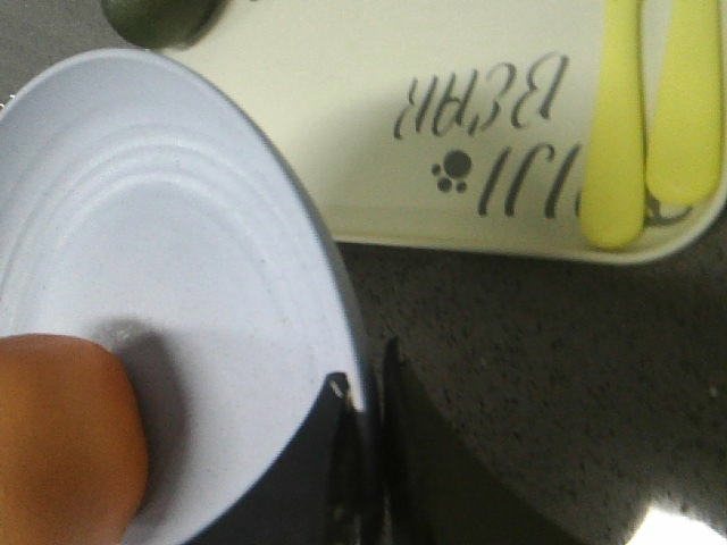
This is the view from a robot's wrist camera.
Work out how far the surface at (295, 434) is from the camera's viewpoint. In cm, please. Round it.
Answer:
9 centimetres
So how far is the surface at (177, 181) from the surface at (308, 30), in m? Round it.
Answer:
0.20 metres
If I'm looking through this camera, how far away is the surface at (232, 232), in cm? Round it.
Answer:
16 centimetres
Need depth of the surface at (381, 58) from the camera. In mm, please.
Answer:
290 millimetres
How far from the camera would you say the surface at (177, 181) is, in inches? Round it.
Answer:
7 inches
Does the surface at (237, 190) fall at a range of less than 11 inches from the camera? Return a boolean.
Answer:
true
